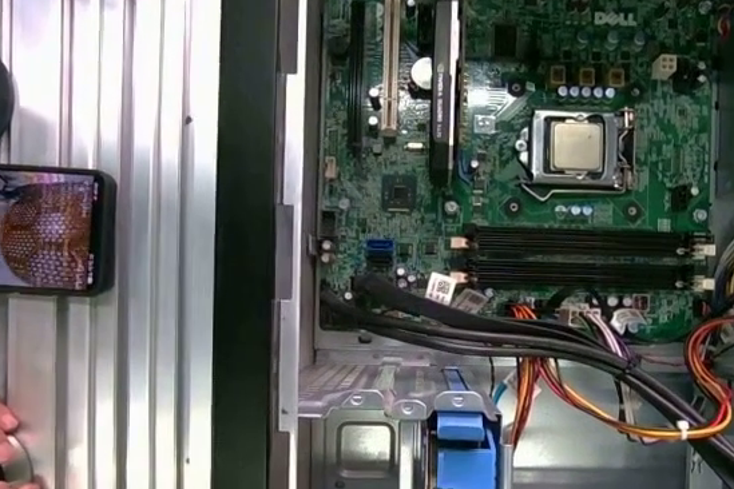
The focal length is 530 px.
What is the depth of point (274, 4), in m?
0.171
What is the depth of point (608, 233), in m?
0.326
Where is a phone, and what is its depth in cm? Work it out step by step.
Position in the image: (56, 211)
Edges: (55, 293), (57, 167)
Apparent span = sqrt((57 - 55)**2 + (293 - 167)**2) = 126 px
Physical span ~ 8.0 cm
Depth = focal length * physical span / apparent span = 530 * 8.0 / 126 = 33.7 cm
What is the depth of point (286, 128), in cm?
17.7
